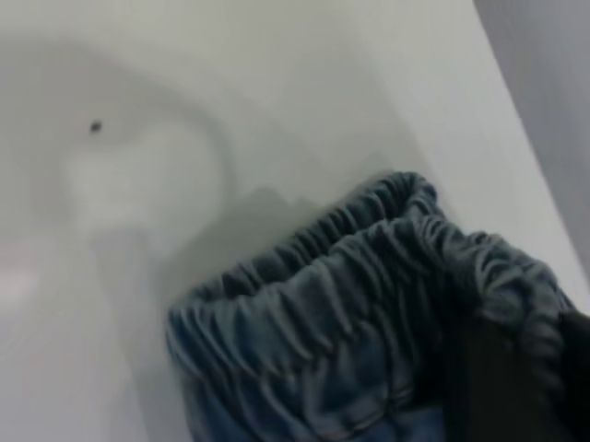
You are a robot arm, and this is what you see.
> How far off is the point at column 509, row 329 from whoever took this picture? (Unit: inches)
5 in
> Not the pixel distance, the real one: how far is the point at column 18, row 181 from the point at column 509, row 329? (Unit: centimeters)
11 cm
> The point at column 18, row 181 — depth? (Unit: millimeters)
132 mm
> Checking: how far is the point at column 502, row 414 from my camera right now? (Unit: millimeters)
88 mm
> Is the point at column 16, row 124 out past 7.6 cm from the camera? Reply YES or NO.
YES
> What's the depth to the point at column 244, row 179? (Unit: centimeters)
17 cm
